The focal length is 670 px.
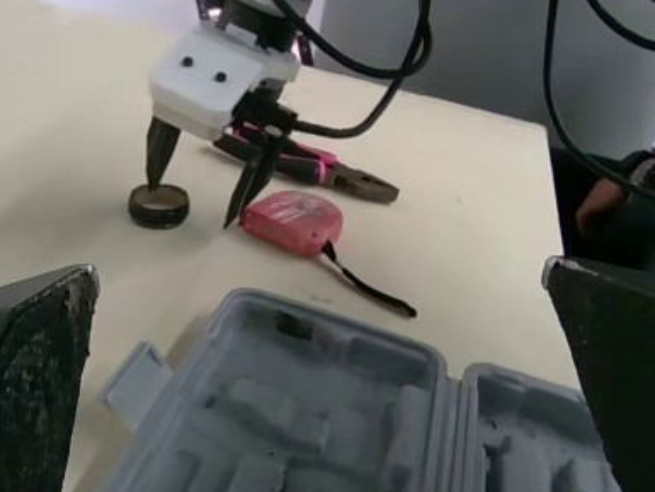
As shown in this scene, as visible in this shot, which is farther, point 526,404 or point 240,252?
point 240,252

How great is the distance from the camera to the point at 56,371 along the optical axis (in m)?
0.083

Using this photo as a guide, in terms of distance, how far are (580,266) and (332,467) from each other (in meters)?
0.207

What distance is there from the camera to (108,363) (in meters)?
0.317

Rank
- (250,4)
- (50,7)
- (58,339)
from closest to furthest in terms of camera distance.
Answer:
(58,339), (250,4), (50,7)

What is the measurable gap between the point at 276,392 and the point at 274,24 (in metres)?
0.194

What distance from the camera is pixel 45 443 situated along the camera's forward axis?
7.8cm

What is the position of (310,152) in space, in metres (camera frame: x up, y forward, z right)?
(0.073, 0.534, -0.013)

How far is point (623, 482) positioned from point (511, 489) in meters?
0.216

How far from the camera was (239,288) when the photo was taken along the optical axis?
0.352m

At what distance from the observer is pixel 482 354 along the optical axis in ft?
1.233

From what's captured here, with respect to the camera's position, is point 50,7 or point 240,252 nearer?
point 240,252

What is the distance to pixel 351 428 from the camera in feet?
0.996

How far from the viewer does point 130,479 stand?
0.253 meters

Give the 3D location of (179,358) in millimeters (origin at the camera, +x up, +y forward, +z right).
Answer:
(-55, 329, -72)

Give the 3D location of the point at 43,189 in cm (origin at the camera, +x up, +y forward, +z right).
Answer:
(3.8, 44.4, -19.2)

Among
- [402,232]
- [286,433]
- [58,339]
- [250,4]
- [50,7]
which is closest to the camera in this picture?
[58,339]

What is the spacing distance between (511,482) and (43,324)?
254mm

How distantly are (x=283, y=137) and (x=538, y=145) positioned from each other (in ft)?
1.153

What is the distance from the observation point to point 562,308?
10.5 centimetres

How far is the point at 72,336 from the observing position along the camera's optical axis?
0.091 meters

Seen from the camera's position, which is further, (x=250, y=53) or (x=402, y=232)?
(x=402, y=232)

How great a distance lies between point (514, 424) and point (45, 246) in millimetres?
273
